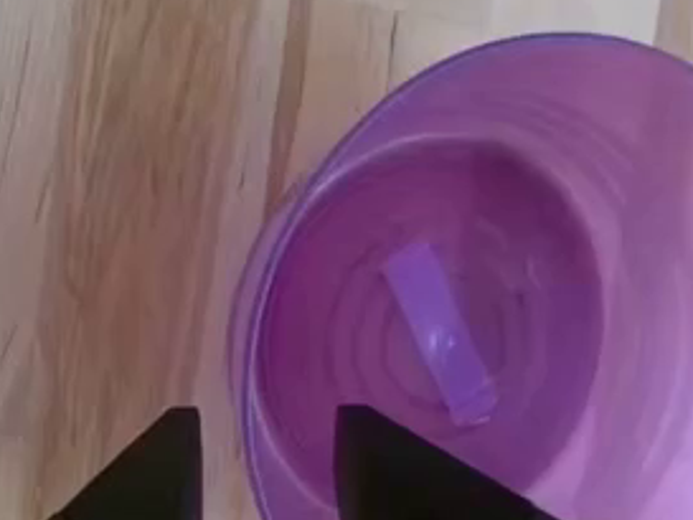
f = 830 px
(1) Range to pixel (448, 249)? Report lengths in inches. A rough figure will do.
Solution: The depth is 8 inches.
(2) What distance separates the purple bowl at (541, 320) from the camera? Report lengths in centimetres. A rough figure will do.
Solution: Approximately 20 centimetres.
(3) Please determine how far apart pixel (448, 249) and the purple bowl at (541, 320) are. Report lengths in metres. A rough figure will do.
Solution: My estimate is 0.03 metres.
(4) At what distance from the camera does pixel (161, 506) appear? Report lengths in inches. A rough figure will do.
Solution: About 3 inches.
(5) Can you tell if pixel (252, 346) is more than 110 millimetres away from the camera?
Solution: yes
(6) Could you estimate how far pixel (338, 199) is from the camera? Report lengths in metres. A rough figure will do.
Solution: It's about 0.18 metres away.
